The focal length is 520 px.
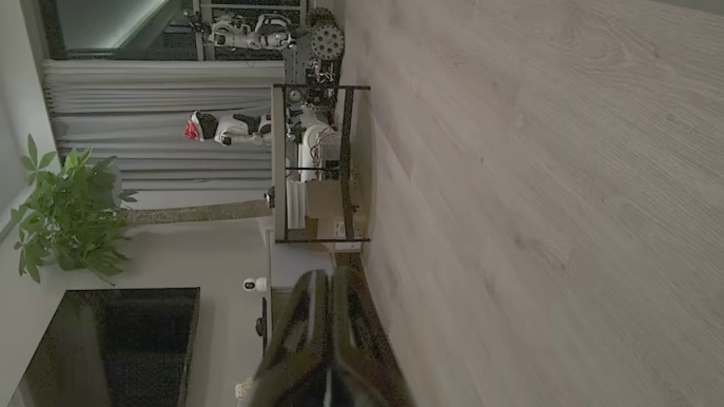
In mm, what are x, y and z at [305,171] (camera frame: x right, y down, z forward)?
(-305, -171, 2819)

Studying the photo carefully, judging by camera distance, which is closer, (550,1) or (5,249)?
(550,1)

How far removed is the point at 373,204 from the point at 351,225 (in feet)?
0.482

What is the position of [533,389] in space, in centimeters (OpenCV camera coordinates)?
(33.1, 36.0, 104.3)

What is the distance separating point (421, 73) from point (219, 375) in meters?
1.637

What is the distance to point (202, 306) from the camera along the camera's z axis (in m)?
2.771

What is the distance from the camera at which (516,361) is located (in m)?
1.104

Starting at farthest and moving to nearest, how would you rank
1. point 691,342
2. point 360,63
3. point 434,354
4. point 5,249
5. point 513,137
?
point 5,249
point 360,63
point 434,354
point 513,137
point 691,342

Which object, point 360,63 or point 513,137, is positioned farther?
point 360,63

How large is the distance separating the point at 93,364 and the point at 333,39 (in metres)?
2.217

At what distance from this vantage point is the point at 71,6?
3.749m

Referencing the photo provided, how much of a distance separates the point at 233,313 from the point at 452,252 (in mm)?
1635

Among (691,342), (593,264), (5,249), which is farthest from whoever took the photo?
(5,249)

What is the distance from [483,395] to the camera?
128.8 cm

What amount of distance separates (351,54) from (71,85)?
223.5 centimetres

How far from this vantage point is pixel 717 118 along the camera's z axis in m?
0.598

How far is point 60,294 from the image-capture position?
2.914 m

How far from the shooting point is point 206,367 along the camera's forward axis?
2438 mm

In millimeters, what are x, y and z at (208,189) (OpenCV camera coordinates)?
(-1140, -102, 3843)

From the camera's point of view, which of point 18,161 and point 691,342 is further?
point 18,161

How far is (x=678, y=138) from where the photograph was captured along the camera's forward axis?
2.147 feet

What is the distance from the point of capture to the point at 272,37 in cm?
325.6

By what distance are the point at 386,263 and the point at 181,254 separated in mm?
1455
